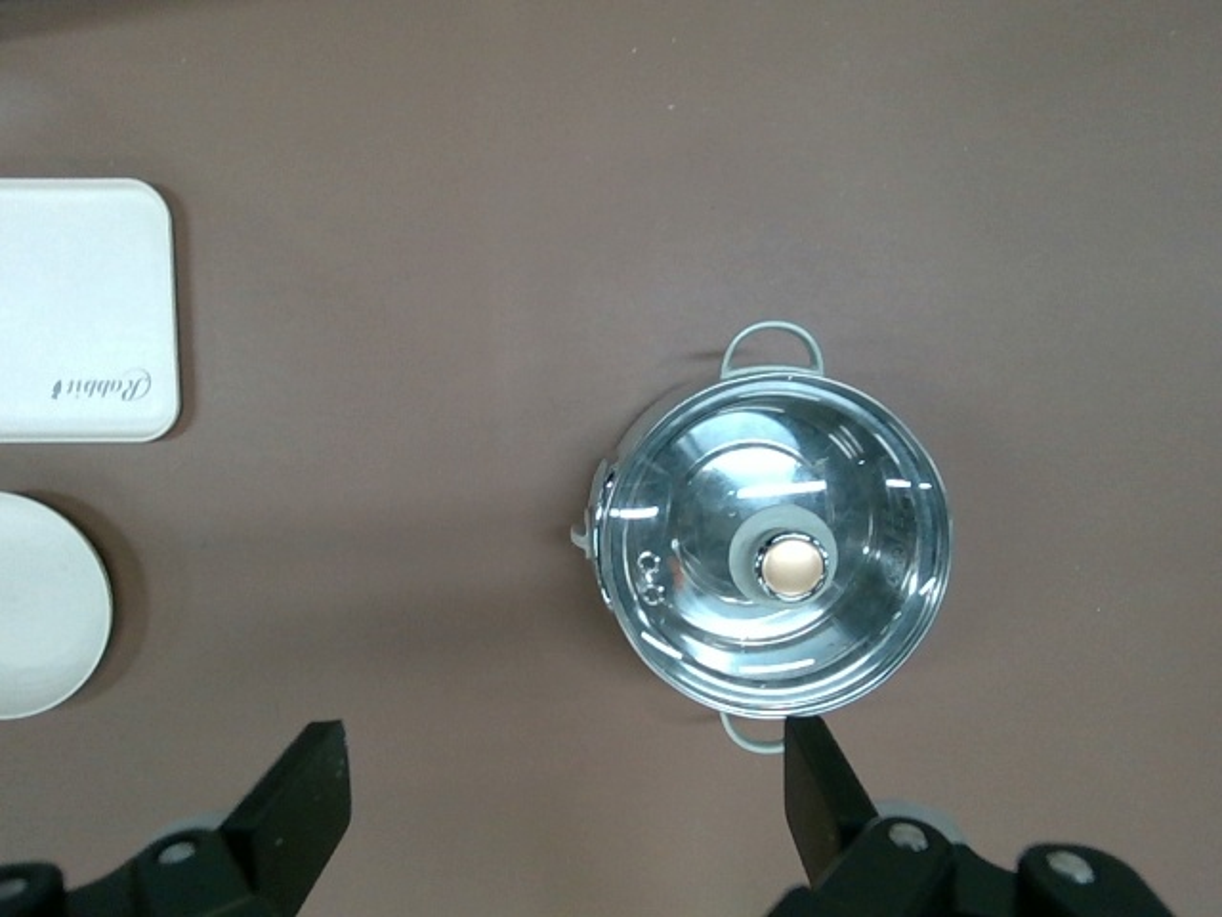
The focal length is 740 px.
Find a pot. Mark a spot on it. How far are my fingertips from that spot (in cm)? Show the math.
Where the fingertips would meet: pixel (567, 730), depth ≈ 16.4 cm
Pot: pixel (766, 530), depth ≈ 47.7 cm
Ahead = object depth − fingertip depth = 47.7 − 16.4 = 31.3 cm
Right of the fingertips ≈ 10.8 cm
Down from the fingertips ≈ -1.6 cm
Straight-line distance = √(ahead² + right² + down²) = √(31.3² + 10.8² + (-1.6)²) = 33.1 cm
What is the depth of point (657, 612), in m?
0.538
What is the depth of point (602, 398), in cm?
63.3
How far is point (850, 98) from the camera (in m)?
0.610
